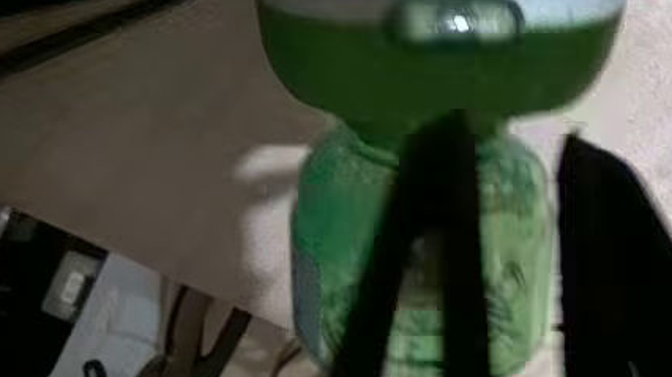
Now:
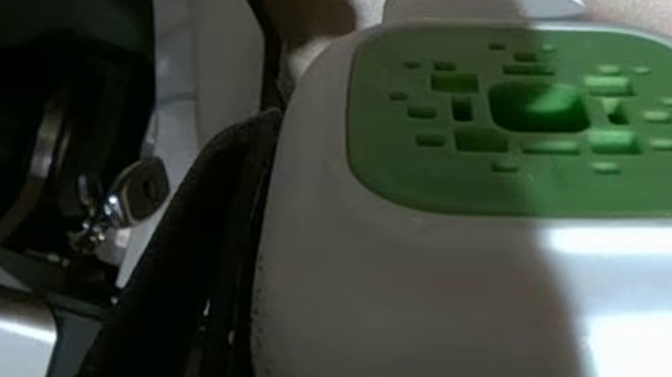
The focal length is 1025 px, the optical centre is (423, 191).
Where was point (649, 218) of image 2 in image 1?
moved
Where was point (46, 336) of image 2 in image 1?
out of view
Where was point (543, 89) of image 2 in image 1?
moved
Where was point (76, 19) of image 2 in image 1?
hidden
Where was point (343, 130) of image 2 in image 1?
on the gripper
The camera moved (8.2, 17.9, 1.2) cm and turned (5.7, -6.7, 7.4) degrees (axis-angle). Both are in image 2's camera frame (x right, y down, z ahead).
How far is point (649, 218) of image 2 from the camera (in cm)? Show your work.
Same point in image 1: it moved, so can't triangulate
Depth by eye ~ 8.2 cm
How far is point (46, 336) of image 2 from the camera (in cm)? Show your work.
Same point in image 1: out of view, so can't triangulate
Depth by eye ~ 38.8 cm
